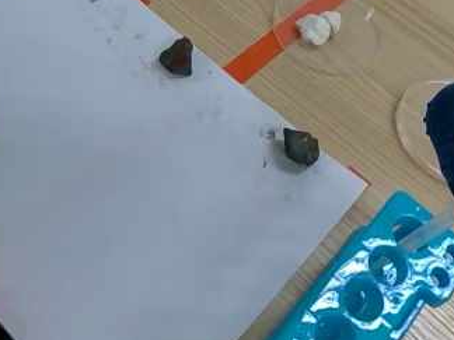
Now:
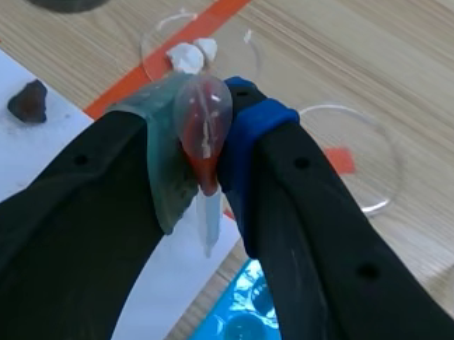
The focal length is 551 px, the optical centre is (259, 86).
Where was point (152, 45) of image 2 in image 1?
[281, 15]
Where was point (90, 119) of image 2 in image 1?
[229, 76]
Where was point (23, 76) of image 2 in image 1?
[171, 34]
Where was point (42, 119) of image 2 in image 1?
[188, 73]
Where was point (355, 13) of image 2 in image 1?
out of view
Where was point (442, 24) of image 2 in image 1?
out of view
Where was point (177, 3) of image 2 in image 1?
out of view
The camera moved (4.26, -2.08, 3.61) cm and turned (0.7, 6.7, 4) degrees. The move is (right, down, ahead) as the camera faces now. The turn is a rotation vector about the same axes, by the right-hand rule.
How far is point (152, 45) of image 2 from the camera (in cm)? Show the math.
Same point in image 1: (281, 15)
Lens distortion: small
With the camera's turn undone = (281, 15) rotated by (-0.7, -6.7, -4) degrees = (212, 23)
Parallax in x = 212 − 152 = 60 px
Pixels from centre = 212 − 259 = -47 px
Depth = (focal length × move right − pixels from centre × move ahead) / parallax = (551 × 4.26 − (-47) × 3.61) / 60 = (2347.26 − (-169.67)) / 60 = 2516.93 / 60 = 41.9 cm
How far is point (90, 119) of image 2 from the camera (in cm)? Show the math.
Same point in image 1: (229, 76)
Lens distortion: small
With the camera's turn undone = (229, 76) rotated by (-0.7, -6.7, -4) degrees = (163, 87)
Parallax in x = 163 − 90 = 73 px
Pixels from centre = 163 − 259 = -96 px
Depth = (focal length × move right − pixels from centre × move ahead) / parallax = (551 × 4.26 − (-96) × 3.61) / 73 = (2347.26 − (-346.56)) / 73 = 2693.82 / 73 = 36.9 cm
